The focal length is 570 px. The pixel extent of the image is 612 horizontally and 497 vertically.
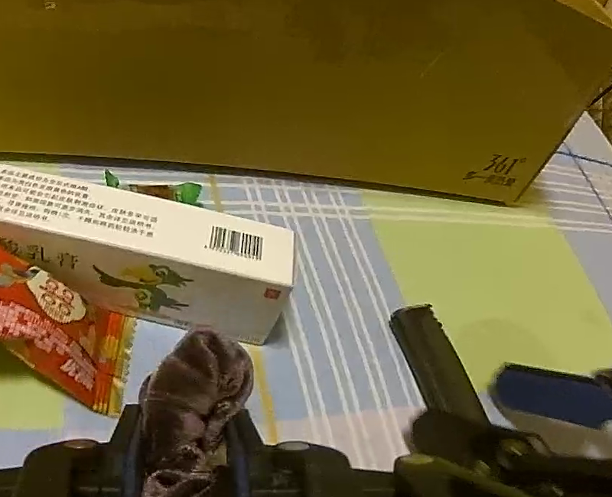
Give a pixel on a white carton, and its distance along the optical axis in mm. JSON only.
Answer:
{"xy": [122, 248], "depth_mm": 176}

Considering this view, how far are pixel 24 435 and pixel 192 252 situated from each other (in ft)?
0.268

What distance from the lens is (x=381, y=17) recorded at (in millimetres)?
216

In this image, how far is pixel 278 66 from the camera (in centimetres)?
22.7

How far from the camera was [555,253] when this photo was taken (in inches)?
12.94

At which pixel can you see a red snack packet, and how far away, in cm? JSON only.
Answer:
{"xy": [34, 332], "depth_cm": 15.6}

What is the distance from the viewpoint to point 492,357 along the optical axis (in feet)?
0.838

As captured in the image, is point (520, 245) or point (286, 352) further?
point (520, 245)

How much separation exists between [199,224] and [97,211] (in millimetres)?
35

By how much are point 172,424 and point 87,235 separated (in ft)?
0.242

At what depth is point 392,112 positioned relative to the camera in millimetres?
260

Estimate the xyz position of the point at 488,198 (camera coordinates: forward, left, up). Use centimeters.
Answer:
(32.8, -10.9, 3.0)

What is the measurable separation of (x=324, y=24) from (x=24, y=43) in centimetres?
11.6

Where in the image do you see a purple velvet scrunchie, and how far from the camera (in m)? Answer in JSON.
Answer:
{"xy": [198, 401], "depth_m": 0.135}

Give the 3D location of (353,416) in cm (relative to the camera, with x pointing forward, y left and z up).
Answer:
(20.9, -1.9, -6.2)

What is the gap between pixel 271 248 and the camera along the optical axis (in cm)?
19.6

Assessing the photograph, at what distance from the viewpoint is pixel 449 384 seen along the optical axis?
0.223 meters

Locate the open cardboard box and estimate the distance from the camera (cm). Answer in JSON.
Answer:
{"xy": [221, 49], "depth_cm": 21.4}

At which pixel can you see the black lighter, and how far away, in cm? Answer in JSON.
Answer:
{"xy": [431, 355], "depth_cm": 23.0}

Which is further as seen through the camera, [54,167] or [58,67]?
[54,167]

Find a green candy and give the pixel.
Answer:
[160, 190]

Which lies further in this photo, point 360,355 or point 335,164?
point 335,164

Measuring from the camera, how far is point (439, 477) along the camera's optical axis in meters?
0.090
